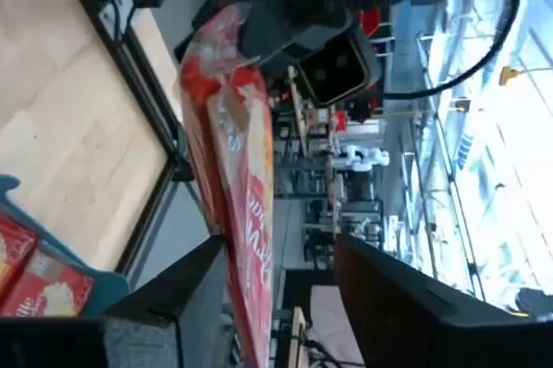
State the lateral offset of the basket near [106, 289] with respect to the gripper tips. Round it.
Around 0.20 meters to the left.

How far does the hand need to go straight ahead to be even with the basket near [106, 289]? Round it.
Approximately 0.29 meters.

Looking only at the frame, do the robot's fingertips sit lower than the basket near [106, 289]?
No.

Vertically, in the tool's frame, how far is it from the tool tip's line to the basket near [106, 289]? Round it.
I'd say 0.23 meters down.

